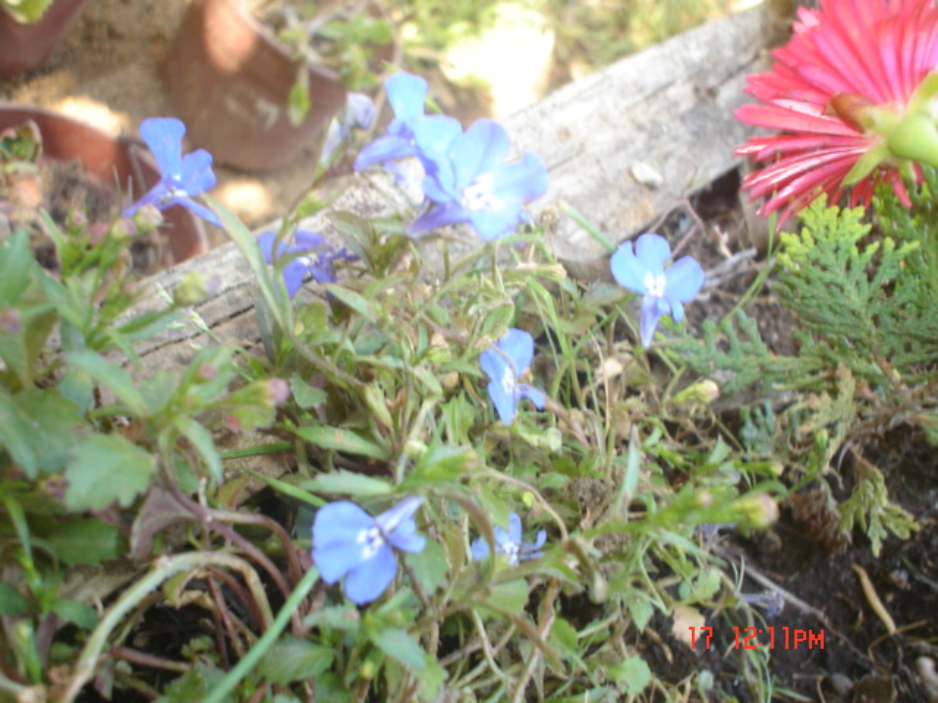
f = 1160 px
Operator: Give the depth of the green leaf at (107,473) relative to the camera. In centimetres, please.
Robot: Roughly 14.2 centimetres
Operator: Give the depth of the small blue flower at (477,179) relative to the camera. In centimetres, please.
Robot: Roughly 16.6 centimetres
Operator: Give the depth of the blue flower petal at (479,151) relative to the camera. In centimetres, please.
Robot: Roughly 16.5 centimetres
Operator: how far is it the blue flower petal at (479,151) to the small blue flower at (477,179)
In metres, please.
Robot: Roughly 0.004 metres
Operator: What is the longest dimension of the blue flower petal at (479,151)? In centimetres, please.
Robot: Roughly 1.0 centimetres
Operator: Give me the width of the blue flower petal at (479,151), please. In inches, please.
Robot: Roughly 0.3 inches
